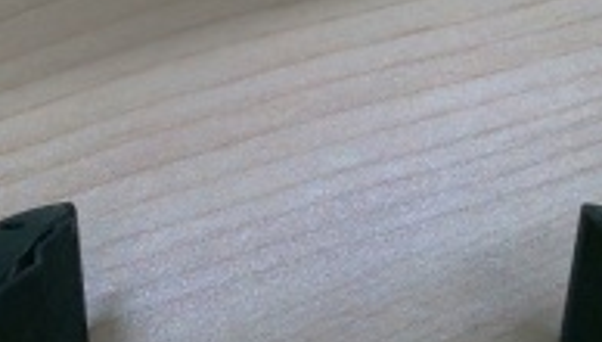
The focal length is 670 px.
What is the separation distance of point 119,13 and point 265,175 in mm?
49

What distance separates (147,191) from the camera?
0.115m

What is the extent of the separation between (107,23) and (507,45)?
0.263 feet

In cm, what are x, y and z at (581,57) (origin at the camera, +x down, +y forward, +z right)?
(-2.2, 13.6, 5.5)

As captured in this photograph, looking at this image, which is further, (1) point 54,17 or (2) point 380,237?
(1) point 54,17

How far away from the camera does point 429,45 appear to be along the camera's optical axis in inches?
5.35

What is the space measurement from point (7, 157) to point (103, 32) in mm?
33

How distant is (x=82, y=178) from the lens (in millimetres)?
116

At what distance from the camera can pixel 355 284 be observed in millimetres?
108

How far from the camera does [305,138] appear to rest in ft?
0.402

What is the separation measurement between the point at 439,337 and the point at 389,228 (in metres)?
0.020

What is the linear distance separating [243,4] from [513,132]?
2.32 inches

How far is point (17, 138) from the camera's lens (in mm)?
119

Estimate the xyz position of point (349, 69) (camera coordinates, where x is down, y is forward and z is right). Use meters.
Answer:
(-0.019, 0.132, 0.009)

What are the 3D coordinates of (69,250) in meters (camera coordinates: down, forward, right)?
(0.010, 0.084, -0.030)

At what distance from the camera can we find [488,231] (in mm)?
115

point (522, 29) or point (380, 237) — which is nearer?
point (380, 237)

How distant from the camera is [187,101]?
0.126m

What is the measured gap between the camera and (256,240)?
111 millimetres

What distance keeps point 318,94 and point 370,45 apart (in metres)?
0.016

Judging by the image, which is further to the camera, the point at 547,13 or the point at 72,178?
the point at 547,13
